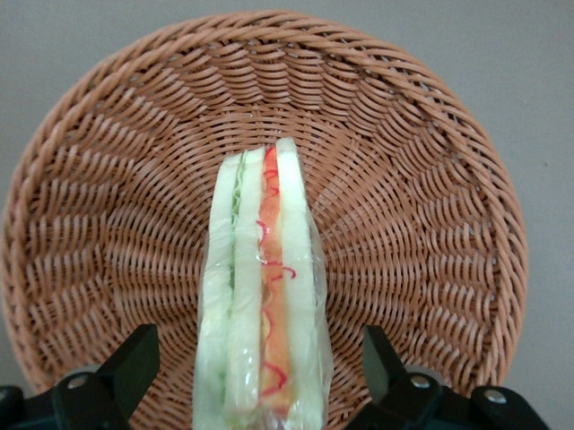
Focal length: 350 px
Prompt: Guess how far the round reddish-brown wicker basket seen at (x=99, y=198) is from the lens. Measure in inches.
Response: 8.7 inches.

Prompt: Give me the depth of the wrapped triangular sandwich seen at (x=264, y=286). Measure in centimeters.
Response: 14.6 centimeters.

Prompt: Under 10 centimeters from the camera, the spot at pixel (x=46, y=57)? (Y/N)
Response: N.

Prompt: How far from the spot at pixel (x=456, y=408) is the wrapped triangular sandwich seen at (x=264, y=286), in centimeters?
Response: 7.9 centimeters.

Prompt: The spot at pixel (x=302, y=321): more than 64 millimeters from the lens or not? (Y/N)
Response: Y.

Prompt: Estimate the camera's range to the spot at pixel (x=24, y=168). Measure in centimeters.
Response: 18.8 centimeters.

